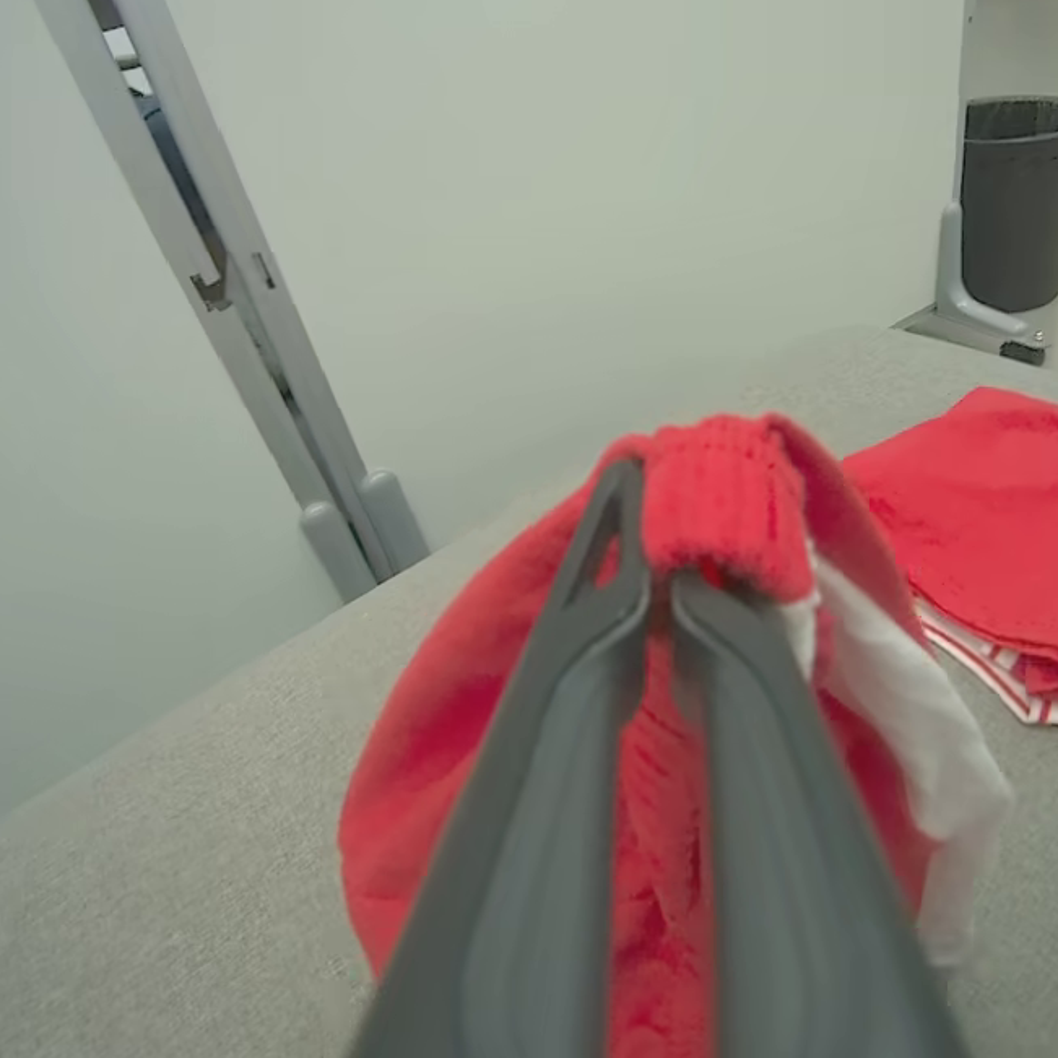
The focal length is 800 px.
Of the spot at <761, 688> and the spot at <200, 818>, the spot at <200, 818> is lower.
